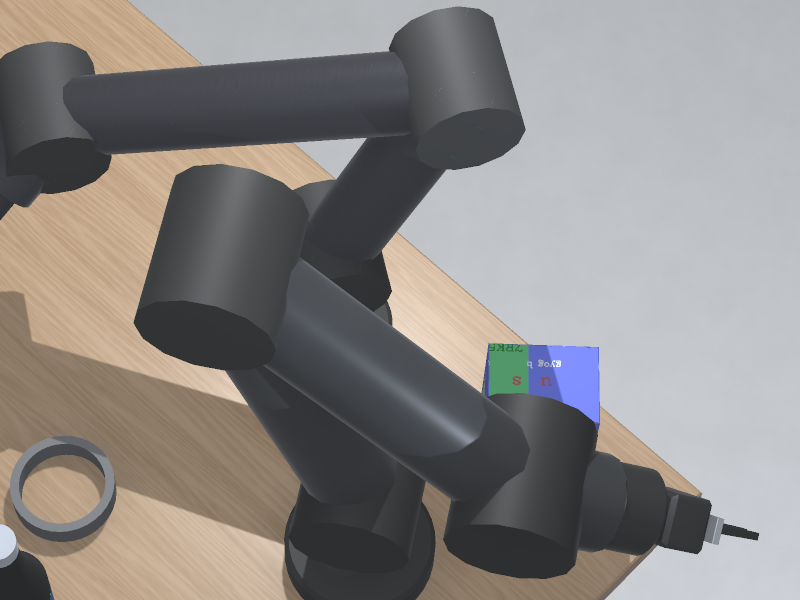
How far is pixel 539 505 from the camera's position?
1736mm

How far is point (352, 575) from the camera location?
79.58 inches

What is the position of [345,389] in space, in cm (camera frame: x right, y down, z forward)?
(-3.9, 6.4, 167.3)

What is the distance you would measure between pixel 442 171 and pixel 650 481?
30.0cm

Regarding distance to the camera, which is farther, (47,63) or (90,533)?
(90,533)

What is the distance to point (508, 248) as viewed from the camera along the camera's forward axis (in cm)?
295.9

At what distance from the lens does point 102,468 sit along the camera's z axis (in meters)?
2.087

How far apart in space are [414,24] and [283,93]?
0.390 feet

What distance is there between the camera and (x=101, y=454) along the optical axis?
2088mm

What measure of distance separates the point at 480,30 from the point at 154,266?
0.359 metres

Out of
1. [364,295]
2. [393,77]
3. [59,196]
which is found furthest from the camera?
[59,196]

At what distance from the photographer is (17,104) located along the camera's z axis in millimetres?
1923

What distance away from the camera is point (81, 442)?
2093 millimetres

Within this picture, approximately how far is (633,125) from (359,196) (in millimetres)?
1186

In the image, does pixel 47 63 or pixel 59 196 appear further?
pixel 59 196

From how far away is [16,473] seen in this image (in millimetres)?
2078

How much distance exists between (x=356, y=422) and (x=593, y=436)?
0.673 feet

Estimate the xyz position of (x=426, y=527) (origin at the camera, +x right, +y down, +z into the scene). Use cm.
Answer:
(2.3, 19.9, 205.4)

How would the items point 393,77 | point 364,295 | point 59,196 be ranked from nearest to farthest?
point 393,77
point 364,295
point 59,196

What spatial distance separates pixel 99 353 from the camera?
2.161 meters

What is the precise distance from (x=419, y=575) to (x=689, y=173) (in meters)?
1.119

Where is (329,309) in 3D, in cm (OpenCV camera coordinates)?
(-5.0, 0.7, 165.3)
